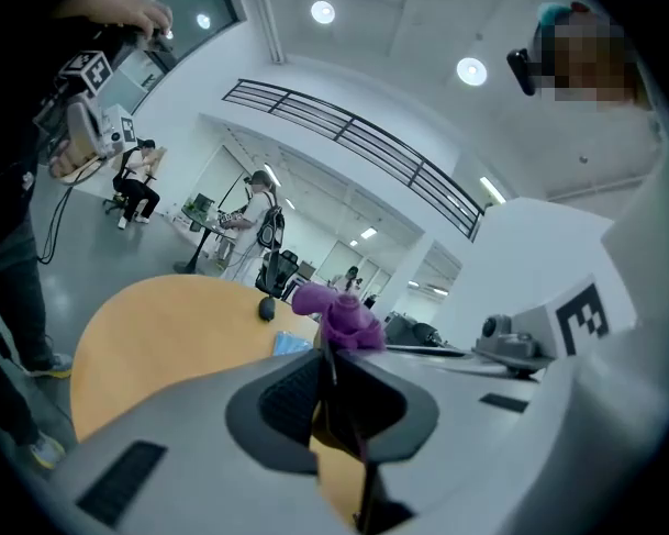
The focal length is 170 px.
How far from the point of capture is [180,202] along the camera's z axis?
313.0 centimetres

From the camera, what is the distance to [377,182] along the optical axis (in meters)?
2.361

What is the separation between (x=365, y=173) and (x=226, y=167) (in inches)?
172.35

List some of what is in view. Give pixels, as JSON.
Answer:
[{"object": "cloth", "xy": [339, 320]}]

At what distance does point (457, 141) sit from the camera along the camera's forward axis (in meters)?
2.597

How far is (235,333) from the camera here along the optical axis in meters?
0.453

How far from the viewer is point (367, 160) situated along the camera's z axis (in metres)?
2.338

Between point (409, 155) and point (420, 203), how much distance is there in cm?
102.1

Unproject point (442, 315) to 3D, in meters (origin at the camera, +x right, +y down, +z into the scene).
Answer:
(1.732, 0.774, 2.363)

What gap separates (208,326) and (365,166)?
2.755 metres

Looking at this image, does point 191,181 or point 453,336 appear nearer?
point 453,336

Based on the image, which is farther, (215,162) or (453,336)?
(215,162)

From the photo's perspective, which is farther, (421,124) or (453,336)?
(421,124)

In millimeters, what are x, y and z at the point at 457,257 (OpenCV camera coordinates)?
(2088, -167, 2466)

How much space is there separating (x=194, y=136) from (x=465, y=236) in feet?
19.393

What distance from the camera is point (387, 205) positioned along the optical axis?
8.086ft

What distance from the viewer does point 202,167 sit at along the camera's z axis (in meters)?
3.187

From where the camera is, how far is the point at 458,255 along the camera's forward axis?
8.087 ft
